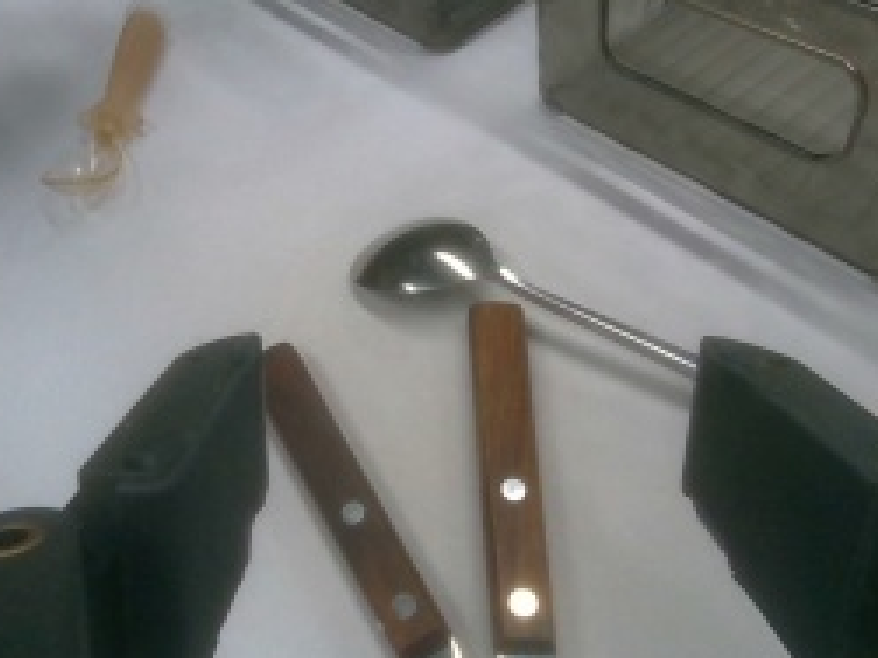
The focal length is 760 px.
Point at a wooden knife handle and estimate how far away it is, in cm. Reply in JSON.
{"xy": [400, 603], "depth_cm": 17.2}
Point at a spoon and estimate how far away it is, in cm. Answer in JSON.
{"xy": [85, 173], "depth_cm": 30.5}
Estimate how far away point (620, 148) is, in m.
0.269
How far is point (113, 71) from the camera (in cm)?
33.5
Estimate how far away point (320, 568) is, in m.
0.190
